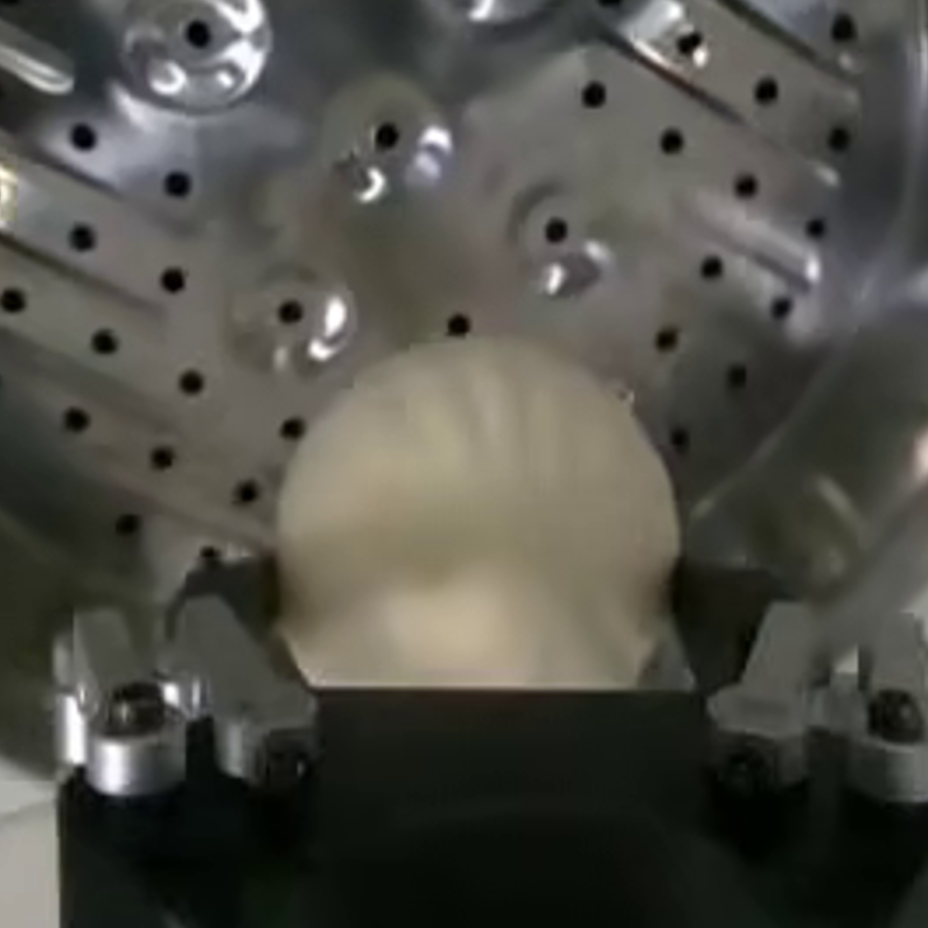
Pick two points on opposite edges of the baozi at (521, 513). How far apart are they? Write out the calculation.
Real size ~ 8.1 cm
Endpoints: (278, 513), (677, 513)
Size in the image = 677 - 278 = 399 px
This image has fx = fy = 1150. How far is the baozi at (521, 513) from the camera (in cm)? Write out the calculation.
Depth = focal length * real size / size in the image = 1150 * 8.1 / 399 = 23.3 cm
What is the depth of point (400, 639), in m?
0.223
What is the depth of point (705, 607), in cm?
21.8
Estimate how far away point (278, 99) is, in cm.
27.8
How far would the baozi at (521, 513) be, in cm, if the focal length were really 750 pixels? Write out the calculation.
Depth = focal length * real size / size in the image = 750 * 8.1 / 399 = 15.2 cm
